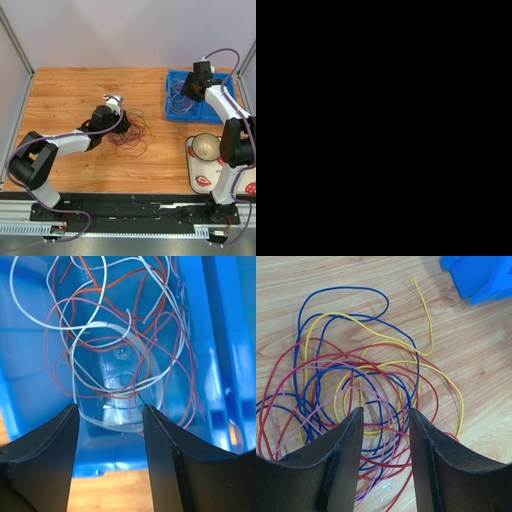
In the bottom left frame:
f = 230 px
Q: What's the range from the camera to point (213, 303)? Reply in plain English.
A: Seen from the camera, point (213, 303) lies at a depth of 128 millimeters.
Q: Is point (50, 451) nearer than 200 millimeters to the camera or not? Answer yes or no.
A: Yes.
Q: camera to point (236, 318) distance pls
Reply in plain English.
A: Judging by eye, point (236, 318) is 123 millimeters from the camera.
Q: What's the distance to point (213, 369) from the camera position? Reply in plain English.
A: The range from the camera to point (213, 369) is 131 millimeters.
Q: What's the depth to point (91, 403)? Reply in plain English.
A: The z-distance from the camera to point (91, 403) is 266 millimeters.
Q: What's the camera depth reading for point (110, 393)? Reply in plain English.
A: In this image, the depth of point (110, 393) is roughly 258 millimeters.
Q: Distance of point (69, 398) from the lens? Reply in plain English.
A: From the lens, point (69, 398) is about 240 millimeters away.
